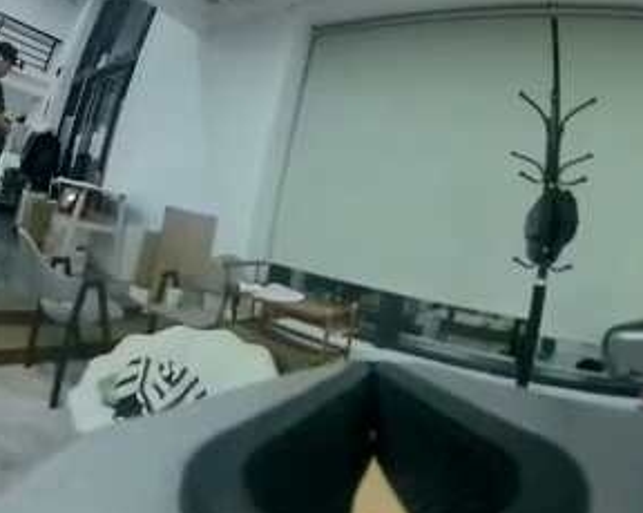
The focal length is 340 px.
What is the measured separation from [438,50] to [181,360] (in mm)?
2319

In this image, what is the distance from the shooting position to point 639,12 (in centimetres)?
110.7

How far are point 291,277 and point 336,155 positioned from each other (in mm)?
1066

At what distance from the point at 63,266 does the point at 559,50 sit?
3144 mm

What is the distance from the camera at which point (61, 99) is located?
17.043 ft

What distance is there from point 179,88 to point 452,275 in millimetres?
2898

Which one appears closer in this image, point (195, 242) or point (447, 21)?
point (447, 21)

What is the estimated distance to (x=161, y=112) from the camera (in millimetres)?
2984

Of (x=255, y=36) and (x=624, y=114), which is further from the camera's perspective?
(x=255, y=36)

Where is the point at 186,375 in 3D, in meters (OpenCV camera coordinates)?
(-0.554, 0.498, 1.356)

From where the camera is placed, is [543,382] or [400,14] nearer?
[543,382]

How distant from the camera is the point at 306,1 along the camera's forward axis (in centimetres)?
208.5

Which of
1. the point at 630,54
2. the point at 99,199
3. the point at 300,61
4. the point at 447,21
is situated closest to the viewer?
the point at 630,54

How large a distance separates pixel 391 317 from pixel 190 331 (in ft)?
3.763

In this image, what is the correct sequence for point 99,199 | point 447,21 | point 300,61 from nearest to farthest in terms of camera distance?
1. point 447,21
2. point 300,61
3. point 99,199

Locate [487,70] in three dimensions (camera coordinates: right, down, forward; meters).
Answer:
(0.985, -1.097, 1.655)

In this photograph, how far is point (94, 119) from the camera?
14.820ft

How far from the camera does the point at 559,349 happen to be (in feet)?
5.219

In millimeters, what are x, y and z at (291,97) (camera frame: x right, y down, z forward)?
(-244, -1172, 2313)

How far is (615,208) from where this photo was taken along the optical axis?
4.324 feet

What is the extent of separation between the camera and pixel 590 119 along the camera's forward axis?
136.3 cm

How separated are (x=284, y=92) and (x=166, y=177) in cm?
134.9

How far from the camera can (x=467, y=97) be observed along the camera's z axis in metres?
1.725
